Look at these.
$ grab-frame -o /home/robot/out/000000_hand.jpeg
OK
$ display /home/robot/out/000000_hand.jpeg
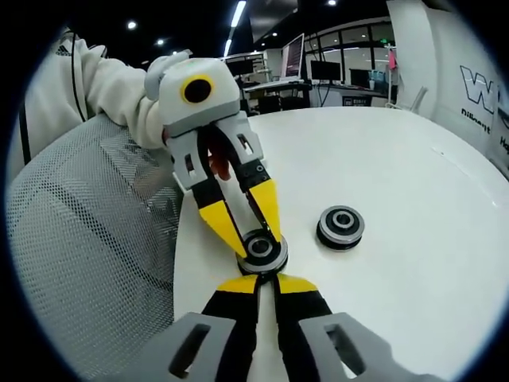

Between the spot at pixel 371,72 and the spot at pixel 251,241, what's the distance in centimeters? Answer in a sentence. That's roughly 300.3 centimeters.
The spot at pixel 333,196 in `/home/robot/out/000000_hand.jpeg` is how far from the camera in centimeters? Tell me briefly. Roughly 18.6 centimeters.
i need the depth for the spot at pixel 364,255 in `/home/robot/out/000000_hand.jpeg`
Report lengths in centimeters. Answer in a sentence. I'd estimate 12.2 centimeters.
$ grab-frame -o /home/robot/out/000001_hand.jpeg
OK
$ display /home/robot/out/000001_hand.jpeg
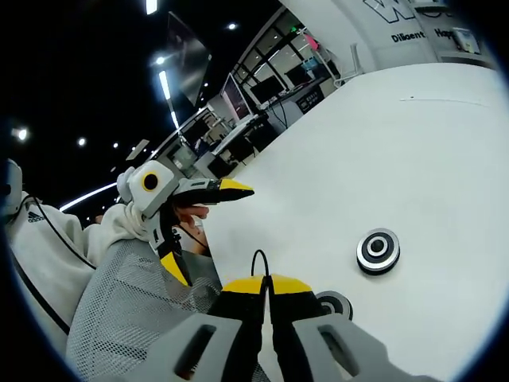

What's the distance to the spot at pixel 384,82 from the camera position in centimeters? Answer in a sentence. The depth is 41.2 centimeters.
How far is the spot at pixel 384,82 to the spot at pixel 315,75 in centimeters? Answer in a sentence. They're about 219.8 centimeters apart.
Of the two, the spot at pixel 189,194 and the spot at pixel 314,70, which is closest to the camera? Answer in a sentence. The closer one is the spot at pixel 189,194.
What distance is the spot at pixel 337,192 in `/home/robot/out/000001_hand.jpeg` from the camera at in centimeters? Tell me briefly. About 22.9 centimeters.
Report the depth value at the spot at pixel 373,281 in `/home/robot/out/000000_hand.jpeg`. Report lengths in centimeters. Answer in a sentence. The depth is 10.1 centimeters.
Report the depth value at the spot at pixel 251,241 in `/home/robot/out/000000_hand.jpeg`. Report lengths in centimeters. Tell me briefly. Somewhere near 13.2 centimeters.
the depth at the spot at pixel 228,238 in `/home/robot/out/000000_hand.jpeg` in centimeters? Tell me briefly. Estimated at 11.8 centimeters.
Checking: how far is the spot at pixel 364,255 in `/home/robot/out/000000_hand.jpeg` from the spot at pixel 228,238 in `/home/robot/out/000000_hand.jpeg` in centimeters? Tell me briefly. About 11.7 centimeters, straight-line.
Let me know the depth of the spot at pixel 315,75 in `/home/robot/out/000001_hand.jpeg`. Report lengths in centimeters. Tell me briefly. Somewhere near 204.9 centimeters.
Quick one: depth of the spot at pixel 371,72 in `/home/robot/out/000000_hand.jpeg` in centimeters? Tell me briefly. Somewhere near 166.0 centimeters.
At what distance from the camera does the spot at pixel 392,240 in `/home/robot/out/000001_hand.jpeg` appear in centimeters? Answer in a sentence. The depth is 11.0 centimeters.
